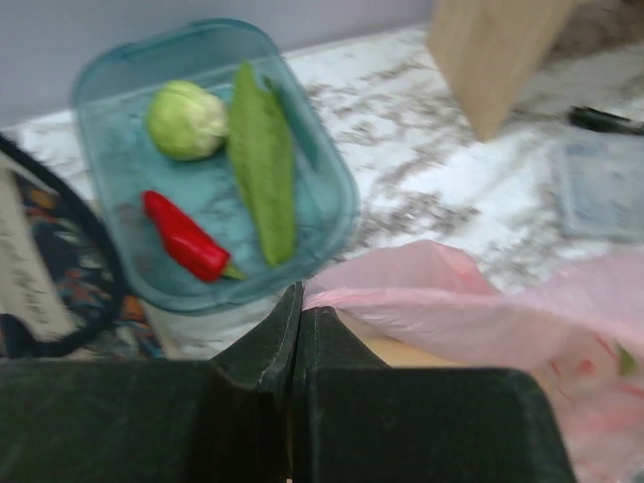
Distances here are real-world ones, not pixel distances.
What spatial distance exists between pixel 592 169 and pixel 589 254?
0.119m

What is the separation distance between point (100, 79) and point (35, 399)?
573 mm

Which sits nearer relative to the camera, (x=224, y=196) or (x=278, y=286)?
(x=278, y=286)

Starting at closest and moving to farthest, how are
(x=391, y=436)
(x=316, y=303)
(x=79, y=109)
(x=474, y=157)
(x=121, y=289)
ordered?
(x=391, y=436) → (x=316, y=303) → (x=121, y=289) → (x=79, y=109) → (x=474, y=157)

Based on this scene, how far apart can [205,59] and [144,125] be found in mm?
124

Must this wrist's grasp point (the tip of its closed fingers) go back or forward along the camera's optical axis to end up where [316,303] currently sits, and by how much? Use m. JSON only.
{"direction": "back", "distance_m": 0.029}

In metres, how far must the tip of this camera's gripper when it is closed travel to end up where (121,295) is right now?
0.207

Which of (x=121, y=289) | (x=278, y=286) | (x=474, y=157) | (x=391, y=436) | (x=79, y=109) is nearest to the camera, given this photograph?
(x=391, y=436)

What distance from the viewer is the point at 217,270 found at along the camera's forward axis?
0.431 metres

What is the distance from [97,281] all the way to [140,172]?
21.2 cm

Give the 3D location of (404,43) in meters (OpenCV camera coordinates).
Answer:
(0.124, -0.316, 0.611)

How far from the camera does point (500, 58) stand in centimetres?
45.1

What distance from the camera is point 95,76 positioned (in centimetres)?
48.2

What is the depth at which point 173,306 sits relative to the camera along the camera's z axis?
0.365 metres

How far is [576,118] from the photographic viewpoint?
21.21 inches

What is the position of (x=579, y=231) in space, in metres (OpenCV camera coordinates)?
(0.308, -0.017, 0.473)

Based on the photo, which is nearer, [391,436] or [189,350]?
[391,436]

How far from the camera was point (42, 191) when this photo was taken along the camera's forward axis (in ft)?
1.170

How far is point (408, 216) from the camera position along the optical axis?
1.625 feet

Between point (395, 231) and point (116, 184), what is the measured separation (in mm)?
364

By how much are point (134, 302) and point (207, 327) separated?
0.284ft

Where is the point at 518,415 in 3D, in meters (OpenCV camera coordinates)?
(0.015, 0.013, 0.031)

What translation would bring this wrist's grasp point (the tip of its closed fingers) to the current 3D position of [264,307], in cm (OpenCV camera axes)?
(-6.3, 5.1, 30.0)

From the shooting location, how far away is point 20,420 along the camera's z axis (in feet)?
0.099

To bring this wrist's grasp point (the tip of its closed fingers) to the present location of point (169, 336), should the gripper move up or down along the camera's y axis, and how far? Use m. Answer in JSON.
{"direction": "down", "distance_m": 0.081}

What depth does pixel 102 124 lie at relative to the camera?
0.539 m
